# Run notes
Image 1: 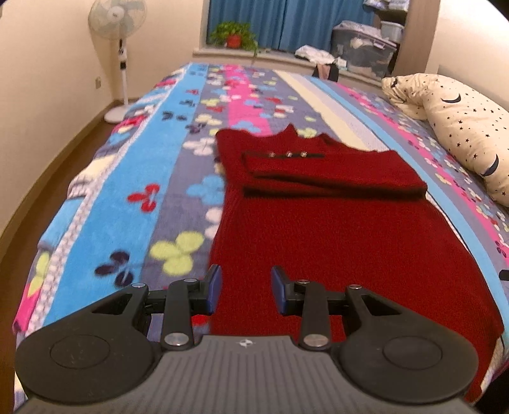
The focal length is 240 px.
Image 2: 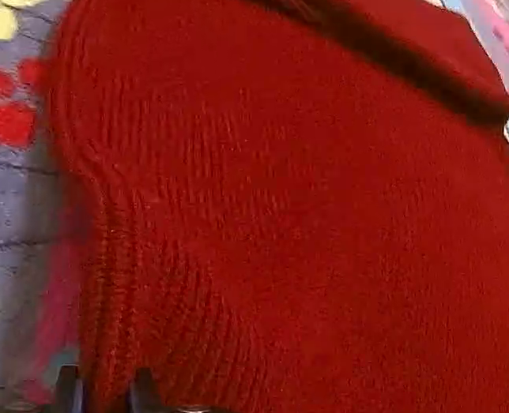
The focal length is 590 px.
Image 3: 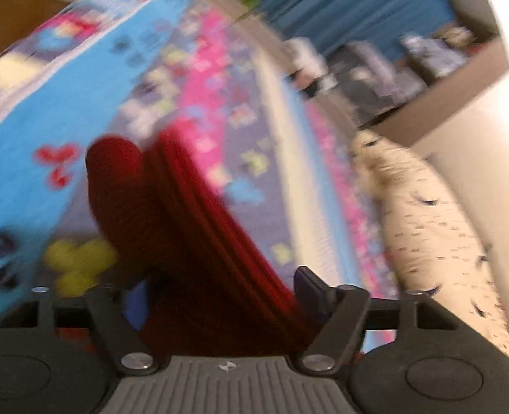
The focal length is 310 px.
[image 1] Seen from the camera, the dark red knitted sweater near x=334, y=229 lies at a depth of 33 cm.
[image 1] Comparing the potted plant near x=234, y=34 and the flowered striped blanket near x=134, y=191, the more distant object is the potted plant.
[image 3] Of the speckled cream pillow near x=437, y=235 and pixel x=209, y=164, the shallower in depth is pixel x=209, y=164.
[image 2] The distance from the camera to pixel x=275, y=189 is 32 cm.
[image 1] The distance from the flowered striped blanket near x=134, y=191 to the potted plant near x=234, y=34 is 204 cm.
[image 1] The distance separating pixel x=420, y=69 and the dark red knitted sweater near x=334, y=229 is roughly 254 cm.
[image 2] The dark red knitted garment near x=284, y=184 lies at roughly 32 cm from the camera.
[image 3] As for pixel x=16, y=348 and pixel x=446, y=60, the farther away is pixel x=446, y=60.
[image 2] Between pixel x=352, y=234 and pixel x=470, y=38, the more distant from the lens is pixel x=470, y=38.
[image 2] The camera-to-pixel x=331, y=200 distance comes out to 34 cm.
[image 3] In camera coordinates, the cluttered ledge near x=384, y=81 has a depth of 214 cm.
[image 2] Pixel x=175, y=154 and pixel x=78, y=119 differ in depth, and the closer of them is pixel x=78, y=119.
